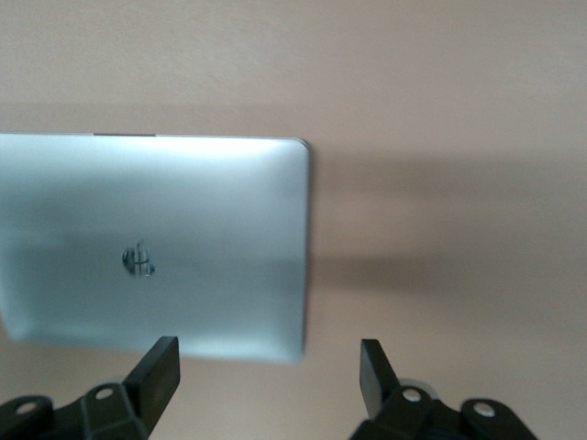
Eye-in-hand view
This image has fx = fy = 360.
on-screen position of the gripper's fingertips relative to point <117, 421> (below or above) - Above
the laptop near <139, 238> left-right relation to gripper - Left
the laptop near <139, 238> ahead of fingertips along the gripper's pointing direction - 6.3 inches
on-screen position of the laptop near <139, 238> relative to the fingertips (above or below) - Above
